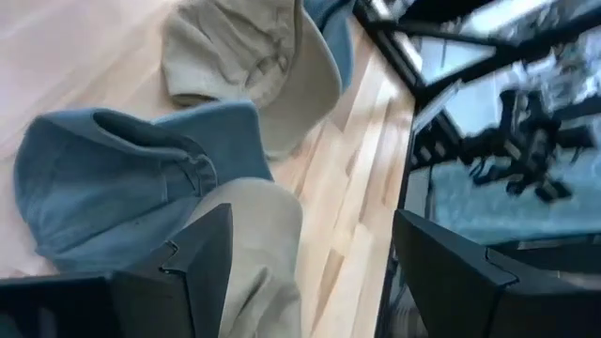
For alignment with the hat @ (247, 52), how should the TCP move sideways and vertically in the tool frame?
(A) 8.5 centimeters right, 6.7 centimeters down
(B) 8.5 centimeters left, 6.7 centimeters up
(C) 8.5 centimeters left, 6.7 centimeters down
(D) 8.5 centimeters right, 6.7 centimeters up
(B) 8.5 centimeters left, 6.7 centimeters up

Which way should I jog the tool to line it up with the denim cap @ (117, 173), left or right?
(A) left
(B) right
(A) left

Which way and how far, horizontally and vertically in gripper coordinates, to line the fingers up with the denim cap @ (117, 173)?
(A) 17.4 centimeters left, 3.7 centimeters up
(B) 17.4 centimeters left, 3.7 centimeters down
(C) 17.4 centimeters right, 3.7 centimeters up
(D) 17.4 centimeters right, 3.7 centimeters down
(B) 17.4 centimeters left, 3.7 centimeters down

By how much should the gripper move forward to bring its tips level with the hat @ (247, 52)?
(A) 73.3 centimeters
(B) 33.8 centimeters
(B) 33.8 centimeters

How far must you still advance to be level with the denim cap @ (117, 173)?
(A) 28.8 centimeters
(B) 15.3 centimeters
(B) 15.3 centimeters

